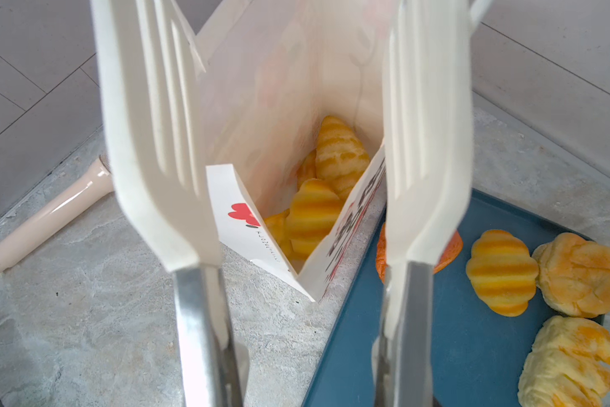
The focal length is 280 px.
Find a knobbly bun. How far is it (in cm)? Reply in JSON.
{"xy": [580, 273], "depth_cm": 30.8}
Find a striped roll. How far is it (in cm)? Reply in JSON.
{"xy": [502, 270], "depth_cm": 30.6}
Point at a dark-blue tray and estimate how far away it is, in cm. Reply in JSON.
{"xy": [464, 361], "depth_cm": 32.5}
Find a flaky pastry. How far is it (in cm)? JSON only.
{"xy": [567, 367], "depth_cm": 28.2}
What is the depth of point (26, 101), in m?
0.423
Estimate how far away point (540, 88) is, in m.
0.383
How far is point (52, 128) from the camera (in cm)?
46.5
